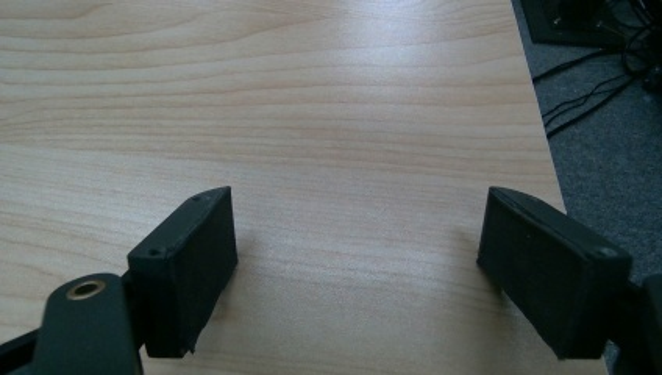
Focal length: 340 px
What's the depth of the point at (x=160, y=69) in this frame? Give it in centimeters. Roughly 14.5 cm
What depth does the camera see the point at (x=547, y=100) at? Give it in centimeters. Roughly 109.4 cm
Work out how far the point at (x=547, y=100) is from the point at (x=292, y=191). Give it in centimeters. Roughly 124.6 cm
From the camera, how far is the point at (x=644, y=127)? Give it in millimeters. Roughly 1036 mm
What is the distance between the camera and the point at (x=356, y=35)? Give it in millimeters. Roughly 158 mm
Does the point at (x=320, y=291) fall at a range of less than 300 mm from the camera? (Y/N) Y
